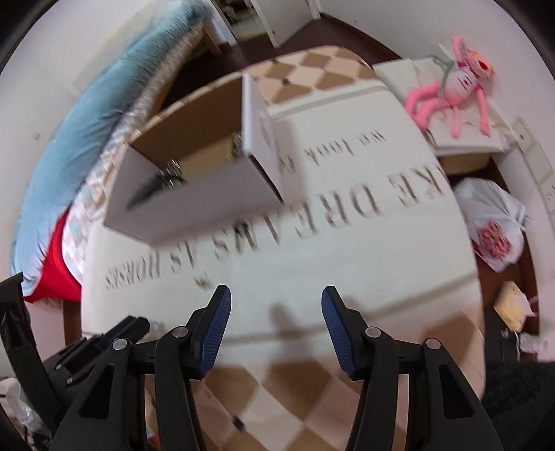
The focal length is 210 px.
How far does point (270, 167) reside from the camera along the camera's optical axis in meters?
0.161

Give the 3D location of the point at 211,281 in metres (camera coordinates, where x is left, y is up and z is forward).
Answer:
(0.059, -0.041, 0.186)

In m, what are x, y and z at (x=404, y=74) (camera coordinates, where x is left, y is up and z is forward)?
(-0.428, 0.537, 0.455)

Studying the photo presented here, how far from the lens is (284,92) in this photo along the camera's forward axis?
0.777ft

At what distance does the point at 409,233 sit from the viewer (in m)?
0.141

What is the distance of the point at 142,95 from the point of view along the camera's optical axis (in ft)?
1.677

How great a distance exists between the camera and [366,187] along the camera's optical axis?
0.540ft

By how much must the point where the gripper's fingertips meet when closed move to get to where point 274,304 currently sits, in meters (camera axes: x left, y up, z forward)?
(0.002, -0.017, 0.032)

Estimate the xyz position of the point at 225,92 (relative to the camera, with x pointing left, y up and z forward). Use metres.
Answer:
(0.052, 0.148, 0.181)

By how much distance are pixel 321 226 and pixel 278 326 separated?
85mm

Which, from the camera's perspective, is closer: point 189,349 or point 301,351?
point 189,349

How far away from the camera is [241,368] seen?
0.152 metres

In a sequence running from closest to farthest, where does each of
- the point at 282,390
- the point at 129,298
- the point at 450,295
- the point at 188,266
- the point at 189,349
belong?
the point at 189,349 < the point at 450,295 < the point at 282,390 < the point at 188,266 < the point at 129,298

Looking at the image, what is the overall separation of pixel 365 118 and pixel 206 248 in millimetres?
210

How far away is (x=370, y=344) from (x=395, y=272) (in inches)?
3.48

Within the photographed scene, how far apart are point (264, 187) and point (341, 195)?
0.064 metres

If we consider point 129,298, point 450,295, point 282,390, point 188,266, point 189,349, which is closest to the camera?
point 189,349

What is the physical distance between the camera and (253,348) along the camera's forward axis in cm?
15.5

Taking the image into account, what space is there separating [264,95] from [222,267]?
232 millimetres

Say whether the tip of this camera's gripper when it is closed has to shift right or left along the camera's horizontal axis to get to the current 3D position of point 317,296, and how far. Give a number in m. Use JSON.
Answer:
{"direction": "right", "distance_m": 0.030}

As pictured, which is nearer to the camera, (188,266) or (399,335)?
(399,335)

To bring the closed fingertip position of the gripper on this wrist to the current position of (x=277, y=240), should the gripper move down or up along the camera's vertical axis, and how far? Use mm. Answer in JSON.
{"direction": "up", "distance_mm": 32}

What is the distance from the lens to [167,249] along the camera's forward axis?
0.716ft

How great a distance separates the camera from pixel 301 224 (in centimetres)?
17.4

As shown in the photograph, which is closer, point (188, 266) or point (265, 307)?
point (265, 307)

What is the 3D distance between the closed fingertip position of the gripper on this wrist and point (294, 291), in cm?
3.3

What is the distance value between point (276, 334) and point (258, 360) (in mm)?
28
